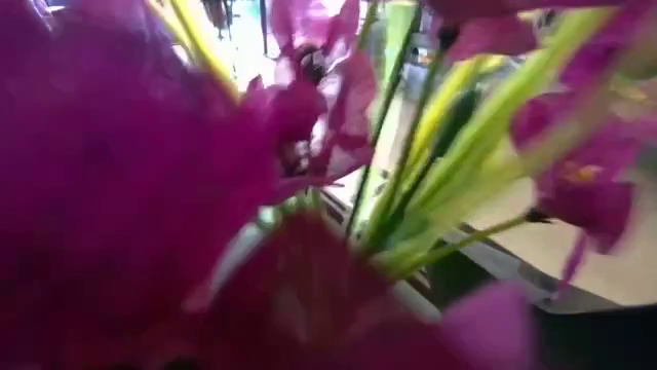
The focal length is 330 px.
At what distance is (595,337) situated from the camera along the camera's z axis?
0.048 meters

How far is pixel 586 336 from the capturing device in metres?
0.049

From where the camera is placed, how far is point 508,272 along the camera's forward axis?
73 mm

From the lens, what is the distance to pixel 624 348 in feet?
0.145

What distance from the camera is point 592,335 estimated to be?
0.048 metres

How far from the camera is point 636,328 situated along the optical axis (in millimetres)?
44
